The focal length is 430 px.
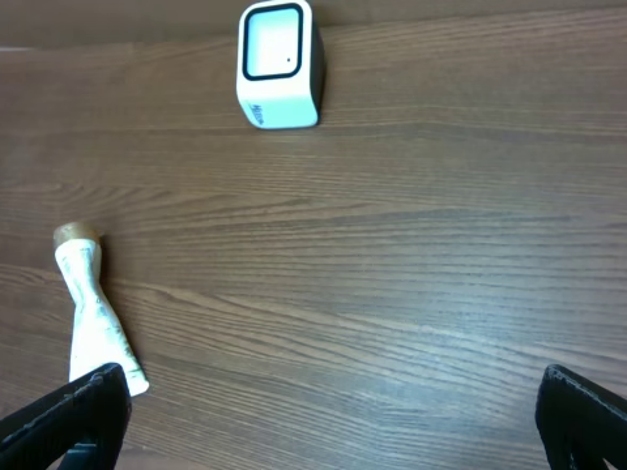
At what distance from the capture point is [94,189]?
58.3 centimetres

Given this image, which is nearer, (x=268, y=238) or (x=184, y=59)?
(x=268, y=238)

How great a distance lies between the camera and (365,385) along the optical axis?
385mm

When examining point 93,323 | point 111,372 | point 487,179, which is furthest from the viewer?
point 93,323

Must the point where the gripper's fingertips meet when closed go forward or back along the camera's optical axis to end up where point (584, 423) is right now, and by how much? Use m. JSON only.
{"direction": "back", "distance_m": 0.020}

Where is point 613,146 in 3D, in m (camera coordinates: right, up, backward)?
(0.288, 0.085, -0.392)

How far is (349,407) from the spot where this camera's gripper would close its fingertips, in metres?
0.313

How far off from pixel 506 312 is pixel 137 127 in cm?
52.6

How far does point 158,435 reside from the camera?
429mm

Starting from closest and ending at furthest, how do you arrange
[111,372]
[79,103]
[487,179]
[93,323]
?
[111,372] < [487,179] < [93,323] < [79,103]

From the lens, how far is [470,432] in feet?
1.133

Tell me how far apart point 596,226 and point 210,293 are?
0.387m

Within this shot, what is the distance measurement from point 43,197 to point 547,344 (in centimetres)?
65.0

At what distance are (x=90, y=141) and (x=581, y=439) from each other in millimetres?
682

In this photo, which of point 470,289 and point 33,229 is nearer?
point 470,289

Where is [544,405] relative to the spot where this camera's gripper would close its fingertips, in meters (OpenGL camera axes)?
(0.047, -0.003, 0.004)

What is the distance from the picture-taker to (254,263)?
46.6cm

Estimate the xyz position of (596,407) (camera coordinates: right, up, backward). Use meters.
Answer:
(0.050, -0.031, -0.072)

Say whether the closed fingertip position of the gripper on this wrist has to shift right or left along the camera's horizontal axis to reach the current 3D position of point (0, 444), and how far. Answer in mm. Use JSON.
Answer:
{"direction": "left", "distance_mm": 49}

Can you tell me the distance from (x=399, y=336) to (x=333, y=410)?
90 mm

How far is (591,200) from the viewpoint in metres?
0.381

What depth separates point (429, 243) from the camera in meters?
0.414

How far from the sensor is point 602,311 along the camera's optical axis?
34.6 cm

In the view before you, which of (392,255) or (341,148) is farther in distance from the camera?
(341,148)

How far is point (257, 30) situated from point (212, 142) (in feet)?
0.488

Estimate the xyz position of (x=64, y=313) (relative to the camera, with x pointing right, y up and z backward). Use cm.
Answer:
(-30.0, -9.5, -52.1)

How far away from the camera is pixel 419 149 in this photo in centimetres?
45.4
